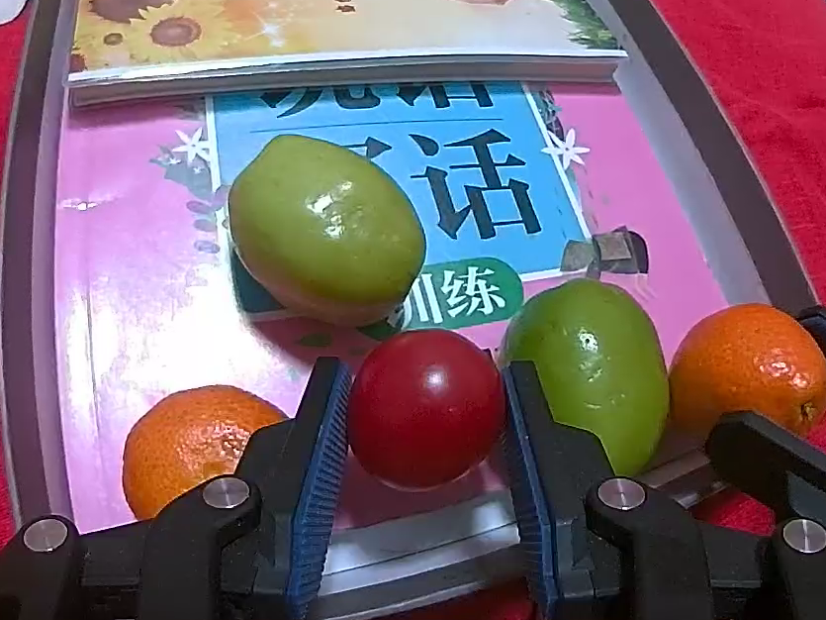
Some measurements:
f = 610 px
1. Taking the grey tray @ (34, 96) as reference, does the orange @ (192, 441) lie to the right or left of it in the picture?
Right.
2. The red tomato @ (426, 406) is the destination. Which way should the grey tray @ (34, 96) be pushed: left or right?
Right.
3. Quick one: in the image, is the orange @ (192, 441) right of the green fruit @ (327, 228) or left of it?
Left.
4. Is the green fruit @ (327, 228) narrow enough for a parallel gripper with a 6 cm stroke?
Yes.
